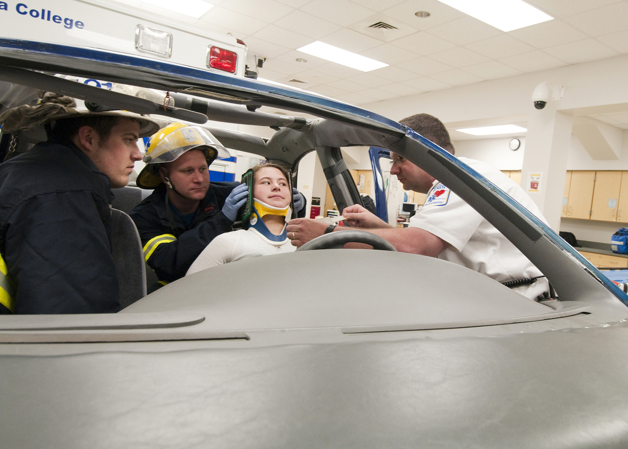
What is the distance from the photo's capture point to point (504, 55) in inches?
275

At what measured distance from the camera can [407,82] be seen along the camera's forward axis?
9102 mm

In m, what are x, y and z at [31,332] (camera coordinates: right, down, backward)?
(-0.38, 0.15, -0.56)

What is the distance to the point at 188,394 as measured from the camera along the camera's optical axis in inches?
19.0

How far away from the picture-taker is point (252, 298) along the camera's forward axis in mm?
821

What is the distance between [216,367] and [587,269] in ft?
3.34

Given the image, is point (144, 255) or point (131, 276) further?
point (144, 255)

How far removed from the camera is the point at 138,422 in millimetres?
434

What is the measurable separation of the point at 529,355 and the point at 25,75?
3.29 ft

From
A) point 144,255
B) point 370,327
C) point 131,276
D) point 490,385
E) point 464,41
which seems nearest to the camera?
point 490,385

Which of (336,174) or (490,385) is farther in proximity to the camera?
(336,174)

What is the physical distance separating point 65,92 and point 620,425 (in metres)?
1.12

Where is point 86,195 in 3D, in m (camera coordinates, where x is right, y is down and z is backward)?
(-0.63, -0.08, -1.16)

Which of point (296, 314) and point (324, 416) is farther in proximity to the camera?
point (296, 314)

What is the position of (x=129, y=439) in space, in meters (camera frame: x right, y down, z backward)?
(-0.18, 0.21, -0.41)

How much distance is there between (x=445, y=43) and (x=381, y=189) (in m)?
5.38

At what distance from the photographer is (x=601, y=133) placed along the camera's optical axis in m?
9.34

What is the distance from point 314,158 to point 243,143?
1202cm

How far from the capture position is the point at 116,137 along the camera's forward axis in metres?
1.45

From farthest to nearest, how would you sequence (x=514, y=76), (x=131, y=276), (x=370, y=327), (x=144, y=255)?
(x=514, y=76)
(x=144, y=255)
(x=131, y=276)
(x=370, y=327)

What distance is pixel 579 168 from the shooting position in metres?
10.7

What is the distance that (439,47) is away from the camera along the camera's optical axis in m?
6.91

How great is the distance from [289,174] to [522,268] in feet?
4.02
